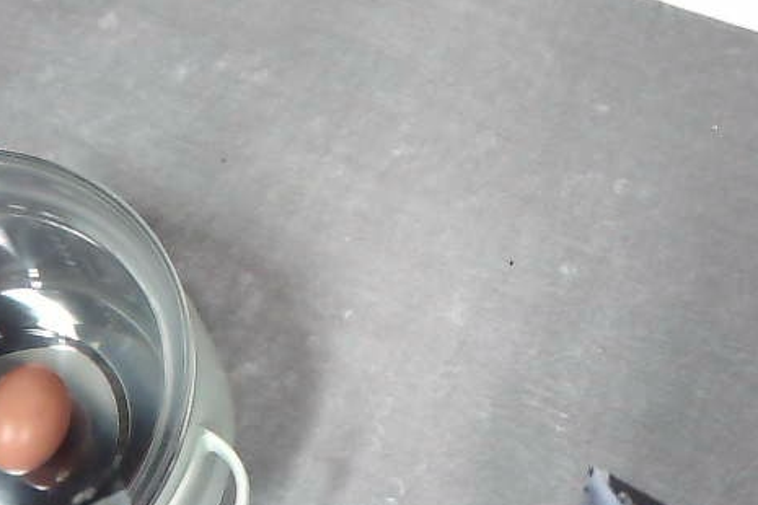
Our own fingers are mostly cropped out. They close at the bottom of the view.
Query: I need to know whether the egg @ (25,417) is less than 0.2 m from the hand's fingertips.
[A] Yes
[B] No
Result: B
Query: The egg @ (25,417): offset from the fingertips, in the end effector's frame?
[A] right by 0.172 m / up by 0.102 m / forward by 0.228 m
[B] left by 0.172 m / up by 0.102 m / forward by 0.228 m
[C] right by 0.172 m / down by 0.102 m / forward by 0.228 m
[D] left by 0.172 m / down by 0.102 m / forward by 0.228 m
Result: D
